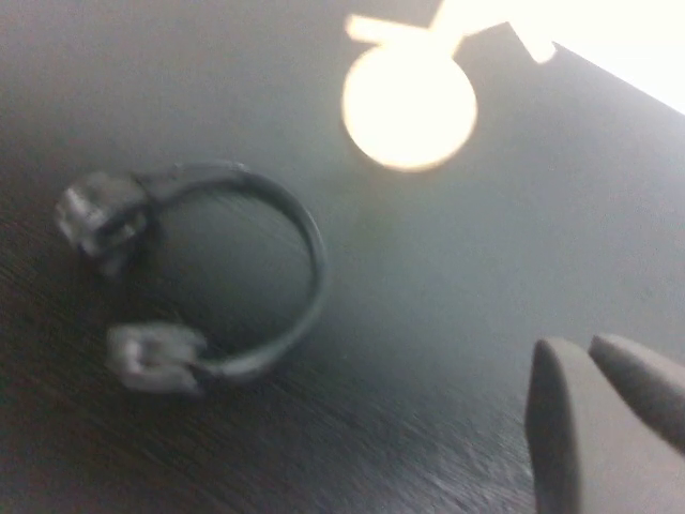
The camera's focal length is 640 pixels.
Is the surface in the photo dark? Yes, the surface is dark.
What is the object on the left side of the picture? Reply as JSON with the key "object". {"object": "headphones"}
camera to point (127,169) distance pls 426mm
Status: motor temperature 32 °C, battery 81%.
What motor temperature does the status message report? 32 °C
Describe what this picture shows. A black headset lies on a dark surface beside a bright round patch of light, with the gripper's grey fingers at the lower right.
Between the headphones seen at (305,230) and point (27,367), what's the distance? 187mm
